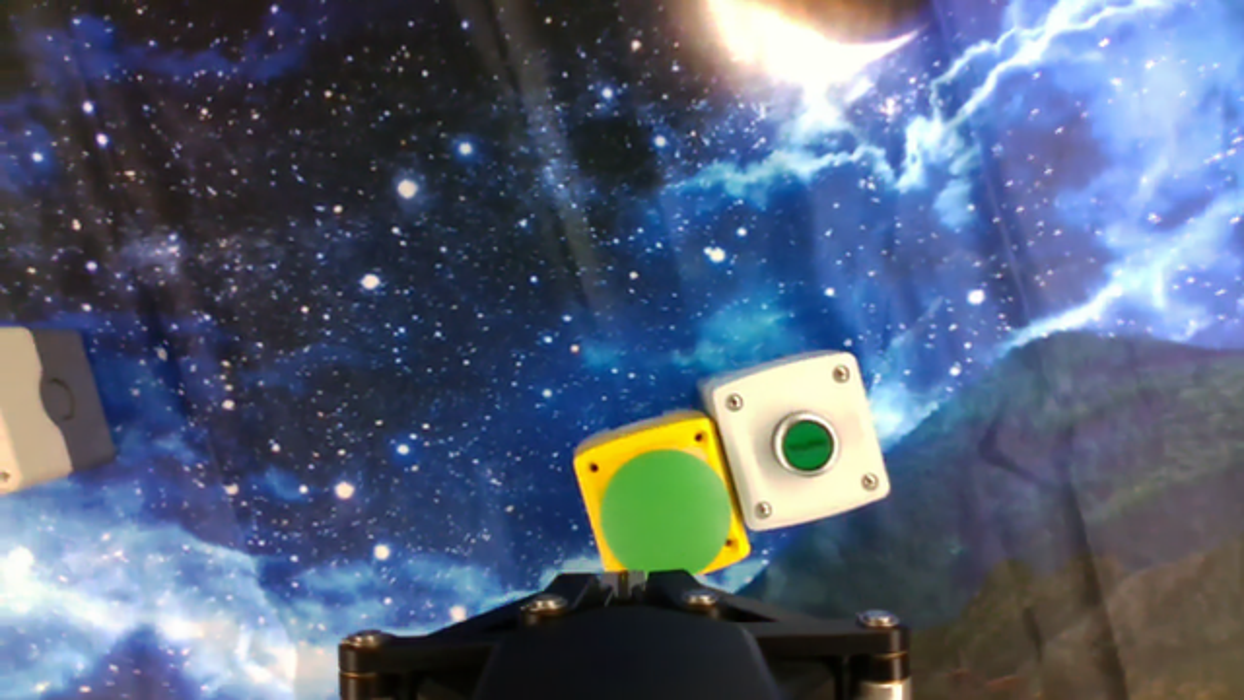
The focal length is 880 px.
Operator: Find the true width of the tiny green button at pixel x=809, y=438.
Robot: ~2.3 cm
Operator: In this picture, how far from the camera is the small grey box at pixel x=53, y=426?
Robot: ~42.1 cm
